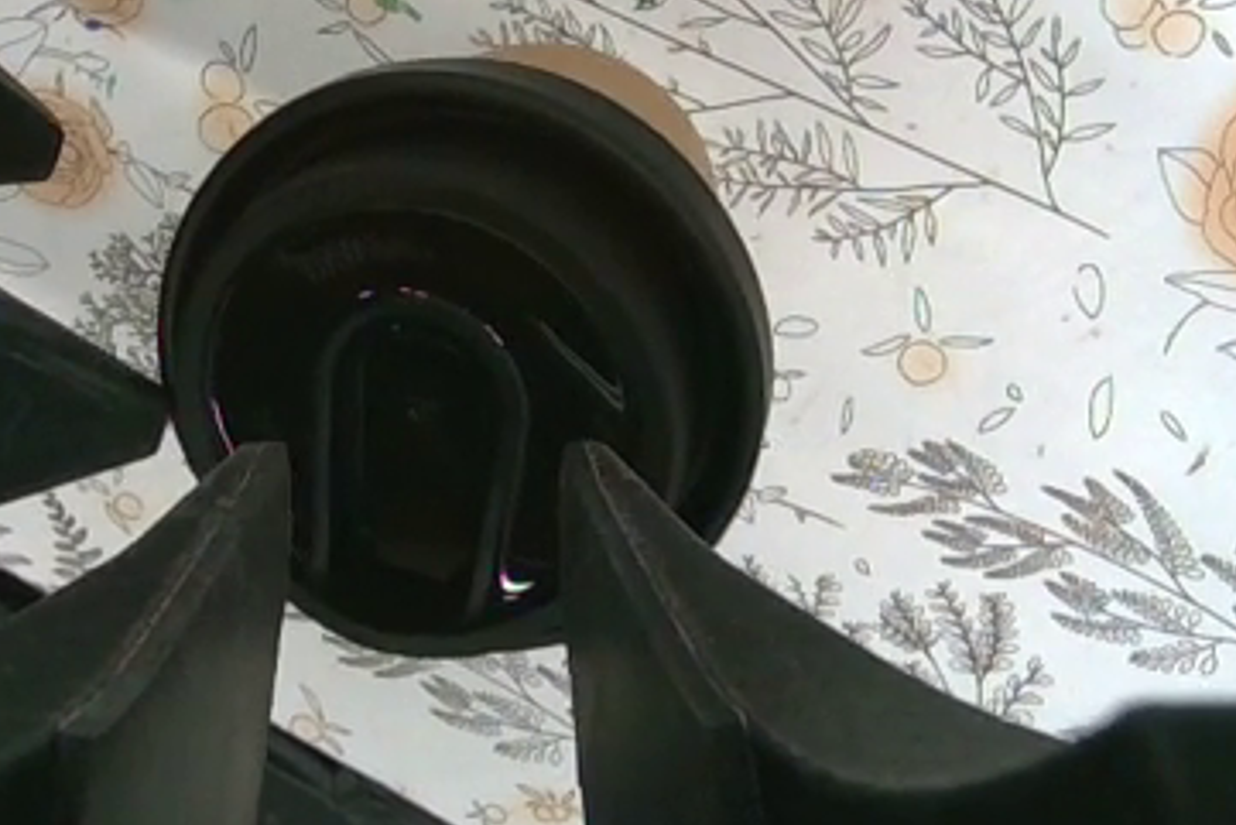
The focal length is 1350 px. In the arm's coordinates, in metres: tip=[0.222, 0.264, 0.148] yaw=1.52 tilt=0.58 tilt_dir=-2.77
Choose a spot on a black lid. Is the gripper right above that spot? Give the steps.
Black lid: at (450, 272)
Where the gripper would land: (471, 395)
Error right in the image ~ -0.004 m
Error up in the image ~ 0.016 m
Image right, in the arm's axes = (cos(yaw), sin(yaw)) = (cos(1.52), sin(1.52)) = (0.051, 0.999)
Image up, in the arm's axes = (-sin(yaw), cos(yaw)) = (-0.999, 0.051)
Move = error right * image right + error up * image up = -0.004 * (0.051, 0.999) + 0.016 * (-0.999, 0.051) = (-0.016, -0.003) m
Target = tip + move = (0.222, 0.264) + (-0.016, -0.003) = (0.206, 0.261) m
Length of the move = sqrt((-0.016)**2 + (-0.003)**2) = 0.016 m
Lined up (within 0.02 m)? 0.016 < 0.02, so yes
